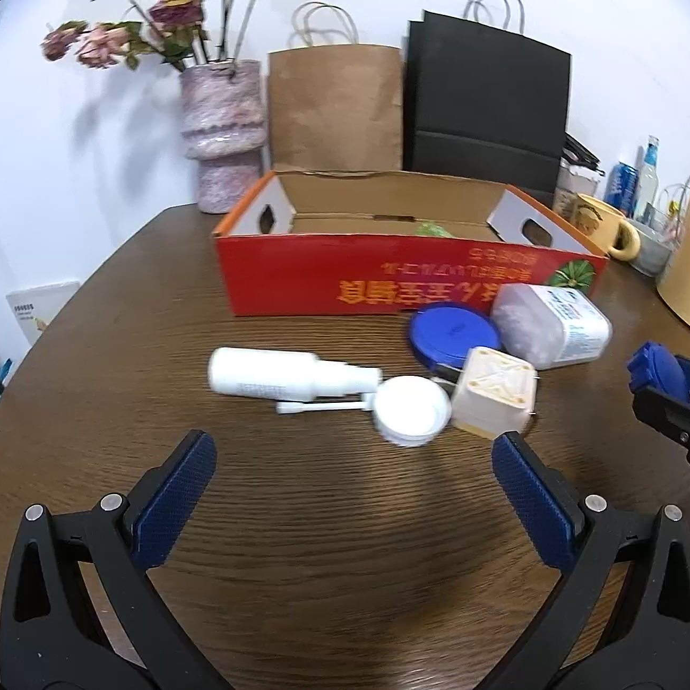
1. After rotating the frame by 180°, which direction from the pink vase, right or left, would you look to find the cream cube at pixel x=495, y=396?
Left
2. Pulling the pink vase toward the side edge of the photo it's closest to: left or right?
Left
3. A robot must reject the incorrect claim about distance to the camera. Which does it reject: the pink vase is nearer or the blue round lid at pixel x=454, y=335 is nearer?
The pink vase is nearer
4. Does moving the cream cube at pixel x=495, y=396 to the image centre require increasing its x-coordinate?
No
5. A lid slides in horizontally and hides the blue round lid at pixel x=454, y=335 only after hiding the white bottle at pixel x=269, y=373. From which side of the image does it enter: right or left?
Left
